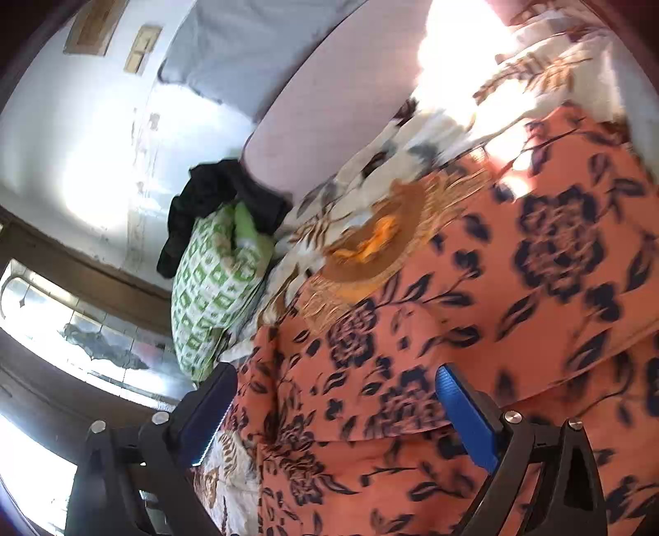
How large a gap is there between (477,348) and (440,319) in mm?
37

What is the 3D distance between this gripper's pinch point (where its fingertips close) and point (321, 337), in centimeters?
15.2

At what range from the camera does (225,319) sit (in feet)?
1.742

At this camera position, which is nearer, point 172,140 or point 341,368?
point 341,368

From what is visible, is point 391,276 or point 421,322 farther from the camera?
point 391,276

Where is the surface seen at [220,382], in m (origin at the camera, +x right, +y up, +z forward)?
(-0.045, -0.037, 0.088)

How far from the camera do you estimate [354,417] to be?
0.630 ft

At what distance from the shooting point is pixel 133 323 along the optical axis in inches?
36.59

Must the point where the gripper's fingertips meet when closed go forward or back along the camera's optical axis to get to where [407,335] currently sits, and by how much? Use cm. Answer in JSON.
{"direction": "forward", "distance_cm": 5.2}

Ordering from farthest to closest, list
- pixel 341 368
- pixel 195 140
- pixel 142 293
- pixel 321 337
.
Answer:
pixel 142 293 → pixel 195 140 → pixel 321 337 → pixel 341 368

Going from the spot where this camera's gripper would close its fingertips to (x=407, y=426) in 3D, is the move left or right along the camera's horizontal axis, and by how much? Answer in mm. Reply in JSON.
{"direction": "right", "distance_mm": 49}

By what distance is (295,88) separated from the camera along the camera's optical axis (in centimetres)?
34.8

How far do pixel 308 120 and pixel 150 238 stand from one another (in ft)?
3.231

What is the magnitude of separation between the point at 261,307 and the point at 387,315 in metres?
0.360

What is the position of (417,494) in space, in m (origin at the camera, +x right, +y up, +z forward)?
(0.054, -0.131, 0.116)

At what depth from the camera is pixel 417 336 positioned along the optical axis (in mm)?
174

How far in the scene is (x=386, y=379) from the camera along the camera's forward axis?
183 mm

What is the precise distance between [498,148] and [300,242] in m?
0.353

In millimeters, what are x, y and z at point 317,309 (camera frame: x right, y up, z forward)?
(-21, -24, 319)

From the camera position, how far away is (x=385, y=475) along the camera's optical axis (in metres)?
0.143

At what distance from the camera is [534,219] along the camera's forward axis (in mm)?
126

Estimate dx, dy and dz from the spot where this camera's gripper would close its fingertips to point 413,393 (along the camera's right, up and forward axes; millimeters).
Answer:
(54, -34, 28)

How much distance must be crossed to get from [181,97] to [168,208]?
47.4 centimetres

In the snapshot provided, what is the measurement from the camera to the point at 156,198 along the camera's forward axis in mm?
764

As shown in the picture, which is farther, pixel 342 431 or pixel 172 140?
pixel 172 140

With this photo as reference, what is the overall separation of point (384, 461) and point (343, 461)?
0.051 meters

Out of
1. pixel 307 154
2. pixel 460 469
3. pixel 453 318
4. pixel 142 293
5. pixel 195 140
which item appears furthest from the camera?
pixel 142 293
